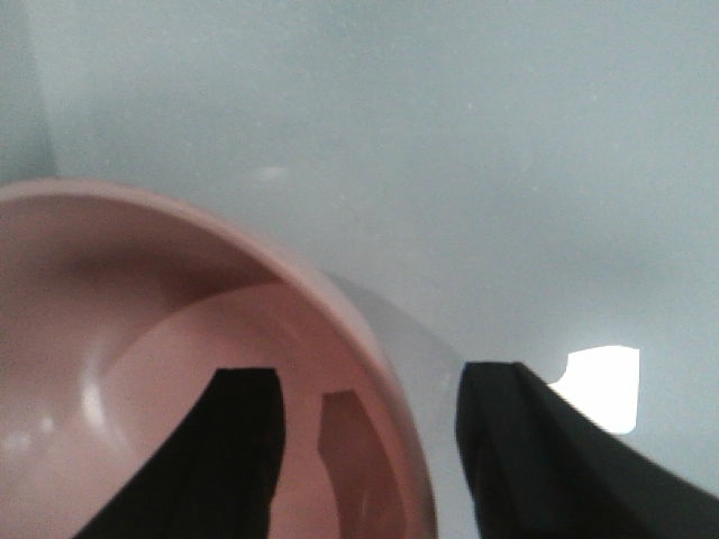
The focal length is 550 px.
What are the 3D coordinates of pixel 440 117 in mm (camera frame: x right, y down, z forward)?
(22, -36, 145)

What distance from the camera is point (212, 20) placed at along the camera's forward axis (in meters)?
0.150

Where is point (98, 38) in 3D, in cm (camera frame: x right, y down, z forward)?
(-7.3, -6.1, 15.7)

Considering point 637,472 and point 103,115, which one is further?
point 103,115

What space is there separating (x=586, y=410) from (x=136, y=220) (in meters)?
0.129

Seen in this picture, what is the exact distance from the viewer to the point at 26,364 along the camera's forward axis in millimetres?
151

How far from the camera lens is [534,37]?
0.138 metres

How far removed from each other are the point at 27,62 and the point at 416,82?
113 millimetres

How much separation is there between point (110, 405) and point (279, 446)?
3.36 inches

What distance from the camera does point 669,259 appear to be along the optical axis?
0.467 feet

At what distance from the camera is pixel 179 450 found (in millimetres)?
85

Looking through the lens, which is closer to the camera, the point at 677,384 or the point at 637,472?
the point at 637,472

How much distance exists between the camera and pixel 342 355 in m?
0.159

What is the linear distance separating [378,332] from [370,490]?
4.3 cm

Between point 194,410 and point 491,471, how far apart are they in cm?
5.0

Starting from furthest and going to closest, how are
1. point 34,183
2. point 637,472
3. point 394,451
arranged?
point 394,451 > point 34,183 > point 637,472

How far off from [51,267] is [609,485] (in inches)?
5.28

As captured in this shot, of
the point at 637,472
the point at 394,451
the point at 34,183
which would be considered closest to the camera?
the point at 637,472

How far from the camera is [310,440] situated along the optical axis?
0.525ft

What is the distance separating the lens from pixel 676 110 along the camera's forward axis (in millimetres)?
136

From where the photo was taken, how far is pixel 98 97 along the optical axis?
160 mm

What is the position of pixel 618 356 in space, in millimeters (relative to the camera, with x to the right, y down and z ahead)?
(70, 27, 149)
